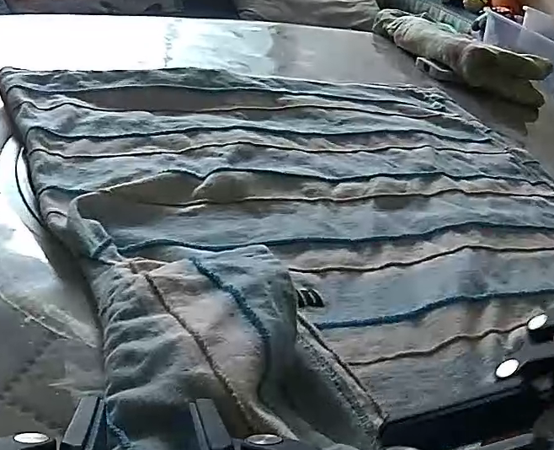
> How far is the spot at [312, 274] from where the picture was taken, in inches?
Approximately 12.0 in
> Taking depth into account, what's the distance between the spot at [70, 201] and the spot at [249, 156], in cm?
Approximately 13.7 cm
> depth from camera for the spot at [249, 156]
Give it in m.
Approximately 0.400 m
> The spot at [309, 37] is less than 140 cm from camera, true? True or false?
True
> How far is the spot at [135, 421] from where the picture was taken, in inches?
Approximately 6.9 in
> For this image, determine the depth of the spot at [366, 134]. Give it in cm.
Approximately 47.7 cm
